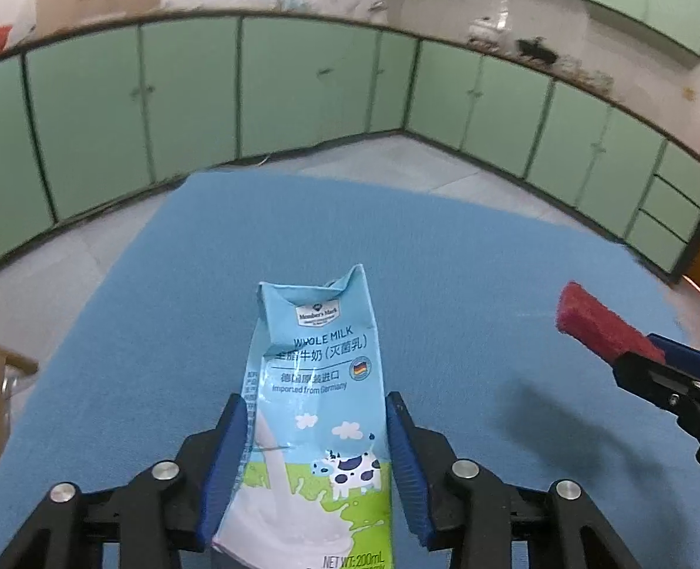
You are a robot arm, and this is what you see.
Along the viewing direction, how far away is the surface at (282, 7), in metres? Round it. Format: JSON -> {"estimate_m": 1.57}
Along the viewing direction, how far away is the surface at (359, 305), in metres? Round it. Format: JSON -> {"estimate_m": 0.14}
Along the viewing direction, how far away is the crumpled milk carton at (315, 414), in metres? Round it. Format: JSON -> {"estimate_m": 0.11}
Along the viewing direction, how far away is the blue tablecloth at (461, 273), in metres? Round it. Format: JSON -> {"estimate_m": 0.28}
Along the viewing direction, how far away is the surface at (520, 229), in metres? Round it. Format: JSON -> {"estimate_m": 0.37}
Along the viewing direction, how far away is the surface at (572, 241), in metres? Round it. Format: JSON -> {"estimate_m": 0.38}
